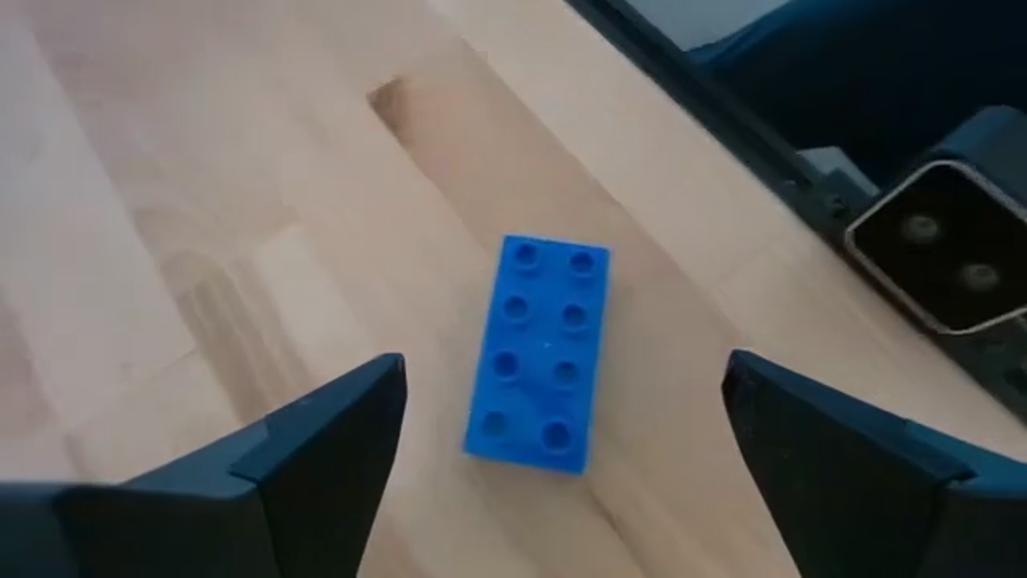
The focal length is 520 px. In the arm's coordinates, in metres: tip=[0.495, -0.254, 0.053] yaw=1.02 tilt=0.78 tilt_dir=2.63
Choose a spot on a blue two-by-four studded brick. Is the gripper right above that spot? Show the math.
Blue two-by-four studded brick: at (530, 423)
Going straight down, the gripper lands at: (561, 412)
Offset right in the picture: about -0.008 m
Offset up in the picture: about -0.002 m
Picture right, in the arm's axes = (cos(yaw), sin(yaw)) = (cos(1.02), sin(1.02)) = (0.523, 0.852)
Picture up, in the arm's axes = (-sin(yaw), cos(yaw)) = (-0.852, 0.523)
Move = offset right * picture right + offset up * picture up = -0.008 * (0.523, 0.852) + (-0.002) * (-0.852, 0.523) = (-0.002, -0.008) m
New position = tip + move = (0.495, -0.254) + (-0.002, -0.008) = (0.493, -0.262) m
Length of the move = sqrt((-0.002)^2 + (-0.008)^2) = 0.008 m
Lined up (within 0.02 m)? 0.008 < 0.02, so yes
